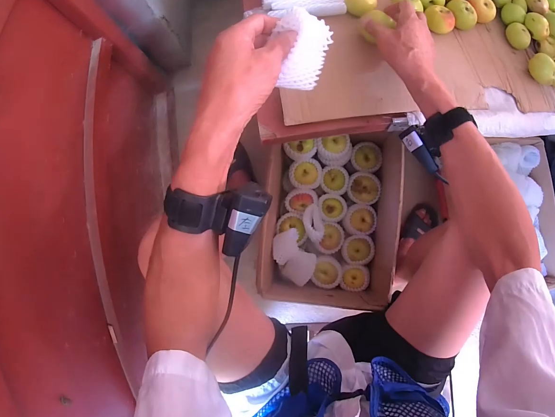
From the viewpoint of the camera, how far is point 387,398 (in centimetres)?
25.9

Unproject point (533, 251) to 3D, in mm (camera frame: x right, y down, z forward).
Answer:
(268, 40, 218)

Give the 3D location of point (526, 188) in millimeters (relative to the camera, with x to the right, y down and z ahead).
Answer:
(601, -64, 520)

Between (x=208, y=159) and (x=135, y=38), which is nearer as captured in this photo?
(x=208, y=159)

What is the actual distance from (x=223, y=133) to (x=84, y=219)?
1.259ft

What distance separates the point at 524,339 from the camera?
0.517ft

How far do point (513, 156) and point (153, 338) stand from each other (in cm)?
81.4

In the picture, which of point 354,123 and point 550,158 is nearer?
point 354,123

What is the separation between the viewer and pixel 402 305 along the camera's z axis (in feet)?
1.35

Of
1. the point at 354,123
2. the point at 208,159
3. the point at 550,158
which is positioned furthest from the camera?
the point at 550,158

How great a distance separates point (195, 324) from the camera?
284 millimetres

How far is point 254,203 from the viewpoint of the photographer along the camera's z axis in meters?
0.25

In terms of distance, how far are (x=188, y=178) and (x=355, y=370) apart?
0.37 meters

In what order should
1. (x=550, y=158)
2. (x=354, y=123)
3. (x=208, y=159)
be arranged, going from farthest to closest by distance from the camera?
(x=550, y=158)
(x=354, y=123)
(x=208, y=159)

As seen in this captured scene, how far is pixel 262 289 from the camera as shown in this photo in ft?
1.86

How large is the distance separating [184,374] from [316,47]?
1.178ft

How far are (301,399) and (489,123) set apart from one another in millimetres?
503

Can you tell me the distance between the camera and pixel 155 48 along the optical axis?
70.2 cm

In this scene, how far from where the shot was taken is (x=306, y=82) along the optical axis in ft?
0.93

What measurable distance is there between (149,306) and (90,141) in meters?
0.37

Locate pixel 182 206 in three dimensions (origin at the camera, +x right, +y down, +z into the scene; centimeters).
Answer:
(-8.0, -0.3, 24.0)

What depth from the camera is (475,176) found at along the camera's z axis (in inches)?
10.10
